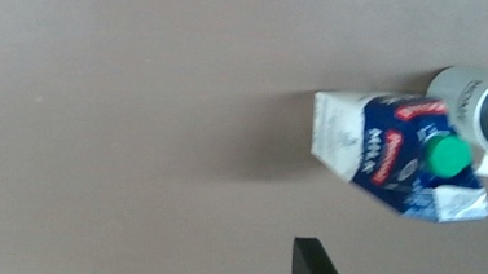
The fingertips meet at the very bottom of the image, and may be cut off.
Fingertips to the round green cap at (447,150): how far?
~0.291 m
